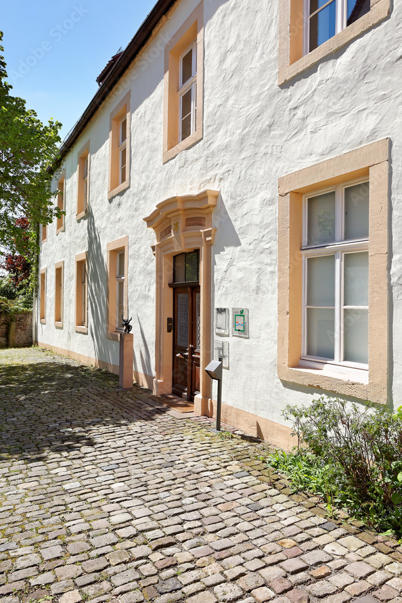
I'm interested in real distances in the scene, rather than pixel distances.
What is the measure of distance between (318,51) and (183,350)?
199 inches

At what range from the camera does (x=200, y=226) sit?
686cm

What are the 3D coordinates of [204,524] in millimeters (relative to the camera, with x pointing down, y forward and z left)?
(1732, 3488, -29)

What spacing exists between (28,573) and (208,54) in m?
6.93

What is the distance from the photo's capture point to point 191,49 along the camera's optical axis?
798 cm

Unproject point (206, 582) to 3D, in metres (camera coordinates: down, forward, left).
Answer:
(1.72, 2.75, -0.04)

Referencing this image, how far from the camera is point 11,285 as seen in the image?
26782 millimetres

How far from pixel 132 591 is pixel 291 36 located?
5.56 meters

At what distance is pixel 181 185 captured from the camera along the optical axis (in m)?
7.63

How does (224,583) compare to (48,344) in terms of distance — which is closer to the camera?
(224,583)

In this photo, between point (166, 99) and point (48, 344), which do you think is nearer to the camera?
point (166, 99)

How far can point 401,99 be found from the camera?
374 cm

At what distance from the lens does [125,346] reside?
8.99m

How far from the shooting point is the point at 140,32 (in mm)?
8867

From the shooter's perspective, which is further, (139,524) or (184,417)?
(184,417)

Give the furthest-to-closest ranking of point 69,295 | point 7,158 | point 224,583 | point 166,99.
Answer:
point 69,295 > point 7,158 > point 166,99 > point 224,583

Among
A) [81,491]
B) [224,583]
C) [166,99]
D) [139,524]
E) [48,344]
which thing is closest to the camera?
[224,583]

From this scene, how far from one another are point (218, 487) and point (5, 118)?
31.9ft

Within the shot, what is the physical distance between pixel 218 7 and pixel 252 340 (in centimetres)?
493

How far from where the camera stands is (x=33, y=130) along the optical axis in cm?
1105

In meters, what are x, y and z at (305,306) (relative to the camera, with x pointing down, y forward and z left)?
(0.06, 5.03, -1.18)

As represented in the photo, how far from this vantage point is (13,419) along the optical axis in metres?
6.67

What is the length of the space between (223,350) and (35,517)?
331 cm
